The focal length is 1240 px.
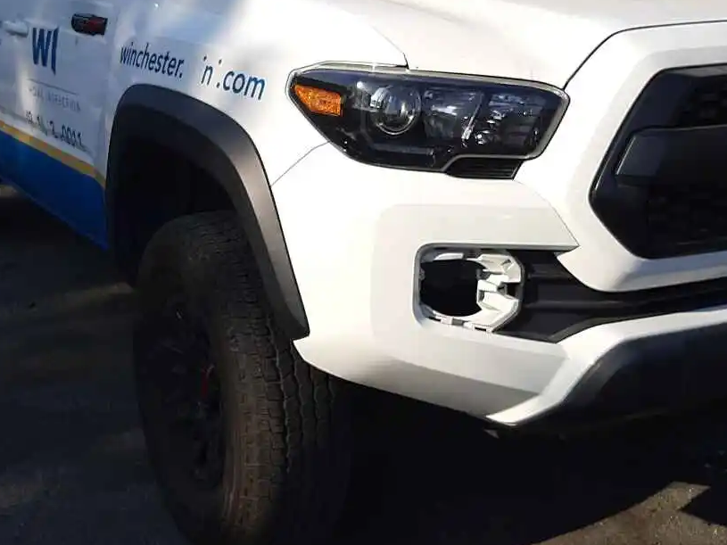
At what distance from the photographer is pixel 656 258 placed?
2.52 meters

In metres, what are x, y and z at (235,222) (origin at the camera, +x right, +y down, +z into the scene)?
(-0.31, -0.12, 2.95)

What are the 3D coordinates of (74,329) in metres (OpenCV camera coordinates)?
(-1.12, 0.22, 4.83)

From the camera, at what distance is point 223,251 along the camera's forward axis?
113 inches

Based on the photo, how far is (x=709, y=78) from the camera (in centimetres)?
250

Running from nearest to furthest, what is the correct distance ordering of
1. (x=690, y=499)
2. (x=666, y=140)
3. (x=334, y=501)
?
(x=666, y=140), (x=334, y=501), (x=690, y=499)

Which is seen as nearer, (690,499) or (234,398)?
(234,398)

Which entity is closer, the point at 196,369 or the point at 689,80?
the point at 689,80

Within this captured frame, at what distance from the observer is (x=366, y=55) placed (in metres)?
2.54

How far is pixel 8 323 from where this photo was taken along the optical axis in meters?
4.90

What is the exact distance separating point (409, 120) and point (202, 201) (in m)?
1.01

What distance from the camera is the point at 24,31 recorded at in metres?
4.28

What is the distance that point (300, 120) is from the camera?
2.60 metres

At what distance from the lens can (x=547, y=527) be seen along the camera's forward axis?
335cm

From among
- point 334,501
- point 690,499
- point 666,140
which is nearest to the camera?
point 666,140

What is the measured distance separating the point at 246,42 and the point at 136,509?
4.45 ft

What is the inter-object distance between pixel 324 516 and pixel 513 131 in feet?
3.39

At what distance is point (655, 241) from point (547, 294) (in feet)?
0.80

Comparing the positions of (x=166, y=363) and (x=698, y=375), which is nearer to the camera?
(x=698, y=375)

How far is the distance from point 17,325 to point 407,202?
9.36 ft

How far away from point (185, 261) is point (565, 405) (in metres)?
0.97

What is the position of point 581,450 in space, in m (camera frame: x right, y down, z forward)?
(0.66, 0.54, 3.80)

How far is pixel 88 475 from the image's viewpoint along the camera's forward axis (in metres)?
3.61
